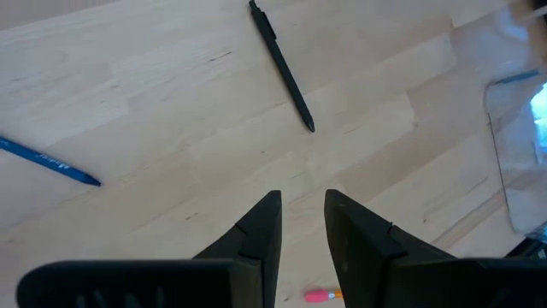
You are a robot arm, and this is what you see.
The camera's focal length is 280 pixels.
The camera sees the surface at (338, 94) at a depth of 31.3 centimetres.
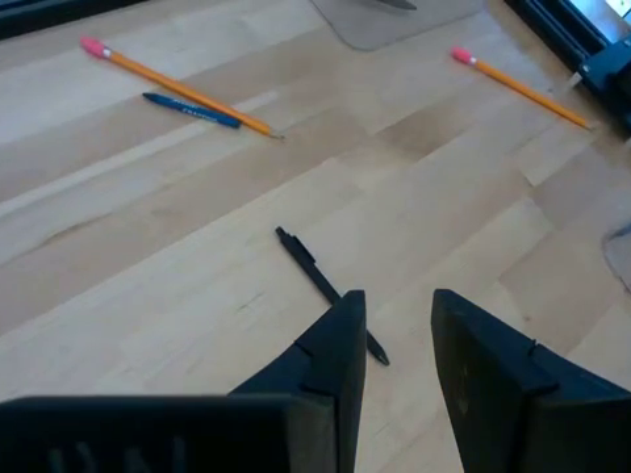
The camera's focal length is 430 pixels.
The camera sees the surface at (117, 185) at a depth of 36.5 centimetres.
